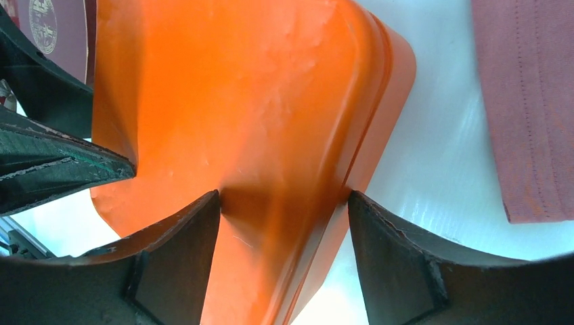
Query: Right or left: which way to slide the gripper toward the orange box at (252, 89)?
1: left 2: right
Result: 1
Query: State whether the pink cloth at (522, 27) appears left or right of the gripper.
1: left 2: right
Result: 2
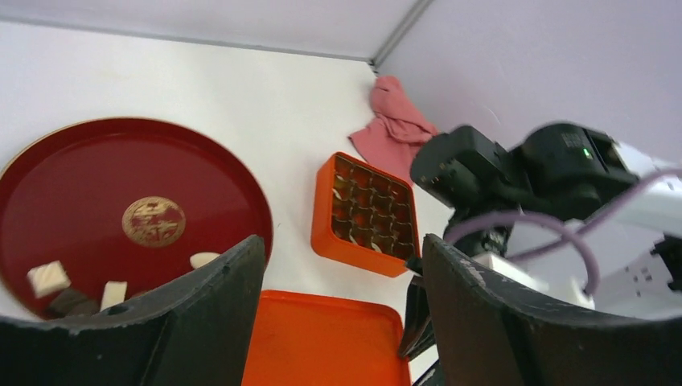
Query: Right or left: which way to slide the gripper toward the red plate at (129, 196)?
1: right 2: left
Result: 2
